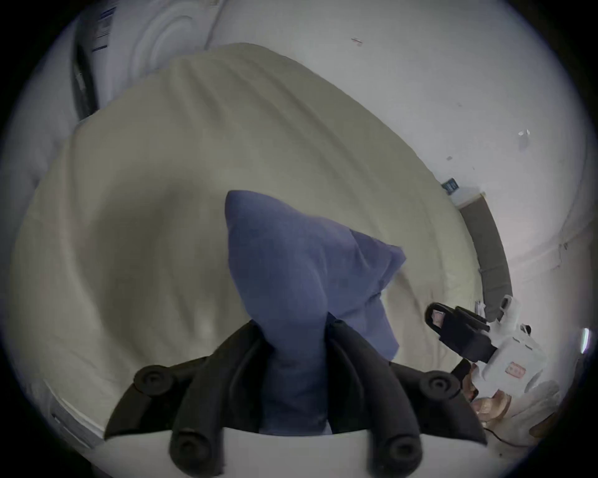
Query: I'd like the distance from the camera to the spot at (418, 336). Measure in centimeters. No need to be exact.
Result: About 26 cm
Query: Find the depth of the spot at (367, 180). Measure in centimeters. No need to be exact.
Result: About 32 cm
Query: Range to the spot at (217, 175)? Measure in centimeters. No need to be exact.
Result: About 17 cm
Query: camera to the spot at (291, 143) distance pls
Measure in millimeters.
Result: About 250 mm
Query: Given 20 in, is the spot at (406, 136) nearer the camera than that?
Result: No
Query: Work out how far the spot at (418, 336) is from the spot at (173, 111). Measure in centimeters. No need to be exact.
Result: About 56 cm
